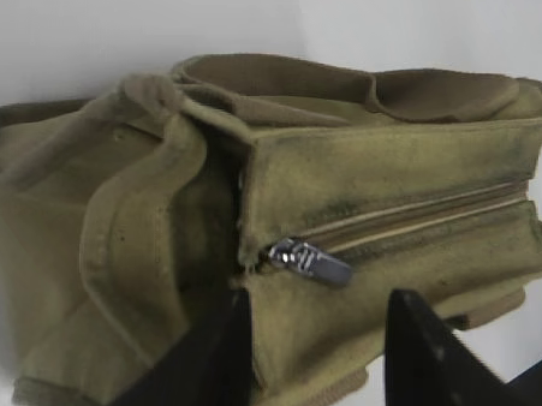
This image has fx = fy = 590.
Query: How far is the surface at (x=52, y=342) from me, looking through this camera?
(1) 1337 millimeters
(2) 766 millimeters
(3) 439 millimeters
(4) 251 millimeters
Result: 4
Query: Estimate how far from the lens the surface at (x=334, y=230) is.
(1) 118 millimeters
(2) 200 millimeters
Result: 2
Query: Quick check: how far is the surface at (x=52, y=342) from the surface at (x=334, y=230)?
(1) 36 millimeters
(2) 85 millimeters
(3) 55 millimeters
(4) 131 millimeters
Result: 4
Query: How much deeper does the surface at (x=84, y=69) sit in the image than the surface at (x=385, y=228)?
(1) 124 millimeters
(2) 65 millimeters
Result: 1
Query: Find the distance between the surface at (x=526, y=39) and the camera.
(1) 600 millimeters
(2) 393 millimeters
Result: 1
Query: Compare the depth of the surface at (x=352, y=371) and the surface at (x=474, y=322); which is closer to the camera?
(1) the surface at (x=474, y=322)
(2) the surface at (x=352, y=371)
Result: 2
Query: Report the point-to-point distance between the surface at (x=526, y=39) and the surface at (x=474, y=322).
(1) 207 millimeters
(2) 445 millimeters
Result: 2
